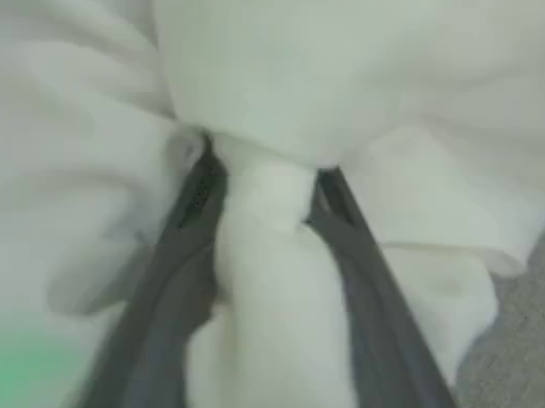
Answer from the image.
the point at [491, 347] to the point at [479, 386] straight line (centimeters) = 1.1
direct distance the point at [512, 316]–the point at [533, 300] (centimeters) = 0.8
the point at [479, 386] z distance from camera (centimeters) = 15.0
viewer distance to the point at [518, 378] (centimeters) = 15.3
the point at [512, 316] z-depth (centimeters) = 15.2
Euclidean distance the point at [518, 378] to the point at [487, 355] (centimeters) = 1.2
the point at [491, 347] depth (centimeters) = 15.0
